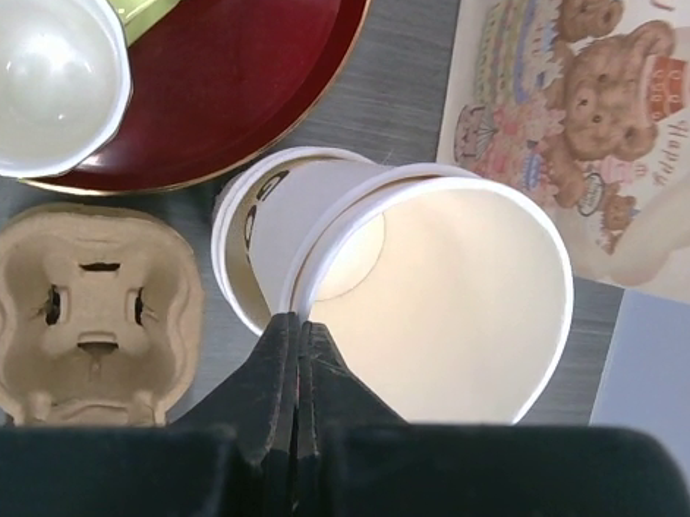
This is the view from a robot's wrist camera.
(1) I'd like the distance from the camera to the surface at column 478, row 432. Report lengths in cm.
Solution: 3.5
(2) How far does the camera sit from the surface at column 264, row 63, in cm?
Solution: 34.3
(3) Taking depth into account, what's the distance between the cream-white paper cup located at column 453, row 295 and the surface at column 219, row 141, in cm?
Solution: 19.9
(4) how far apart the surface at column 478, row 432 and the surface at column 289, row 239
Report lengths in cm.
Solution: 14.4
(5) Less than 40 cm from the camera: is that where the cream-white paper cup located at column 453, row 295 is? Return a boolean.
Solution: true
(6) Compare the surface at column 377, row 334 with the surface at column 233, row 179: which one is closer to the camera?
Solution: surface at column 377, row 334
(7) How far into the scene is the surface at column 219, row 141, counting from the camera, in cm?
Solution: 34.3
